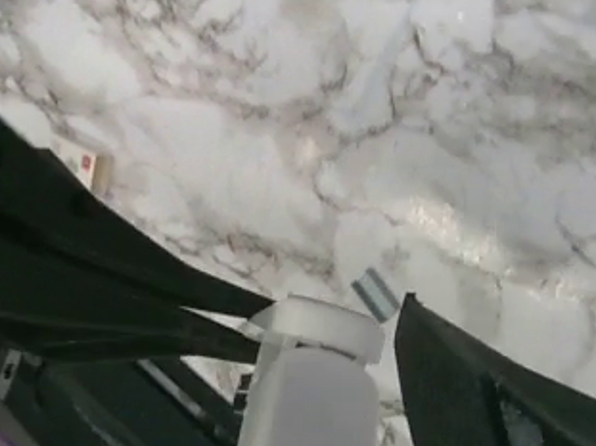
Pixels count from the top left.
> Depth-wise, the spot at column 58, row 414 or the spot at column 583, row 123: which comes first?
spot at column 583, row 123
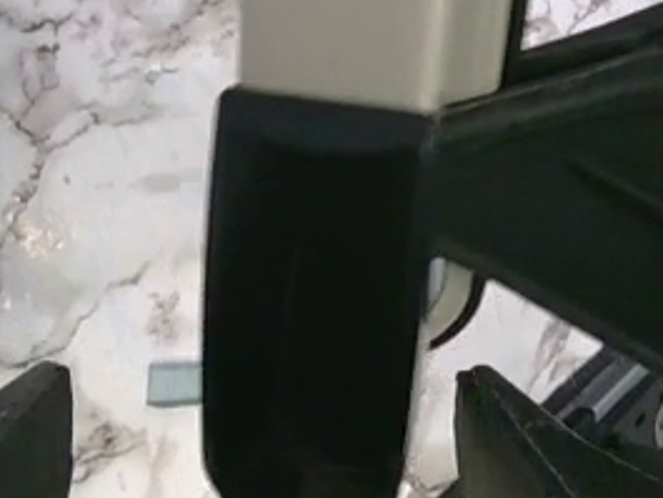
> Depth-wise, the spot at column 556, row 284 or the spot at column 91, row 299: which comes first?
spot at column 556, row 284
